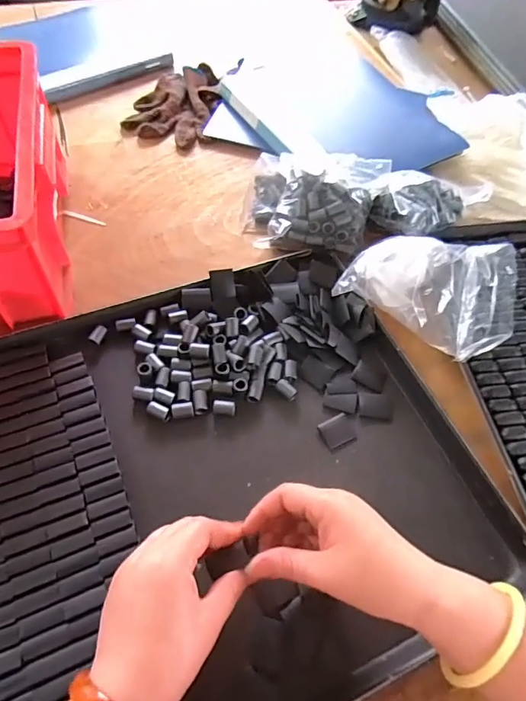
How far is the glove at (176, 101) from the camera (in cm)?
72.1
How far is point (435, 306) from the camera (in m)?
0.457
